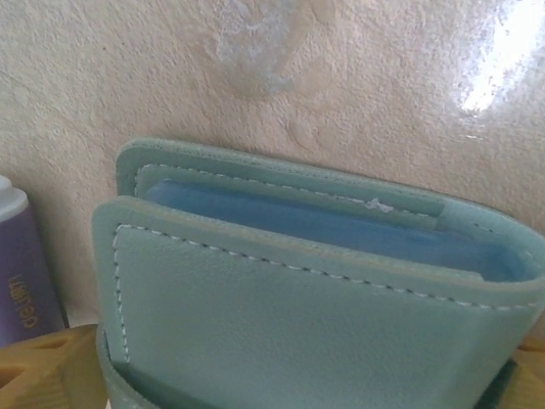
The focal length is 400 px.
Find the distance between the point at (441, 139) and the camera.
6.6 cm
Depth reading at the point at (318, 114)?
6.7 cm
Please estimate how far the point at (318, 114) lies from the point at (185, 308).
3.8 cm
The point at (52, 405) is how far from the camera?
7.2 cm
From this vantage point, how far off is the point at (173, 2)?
6.2 cm
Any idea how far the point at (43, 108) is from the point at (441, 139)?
7.1 cm
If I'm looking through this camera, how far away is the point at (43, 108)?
7.4 cm
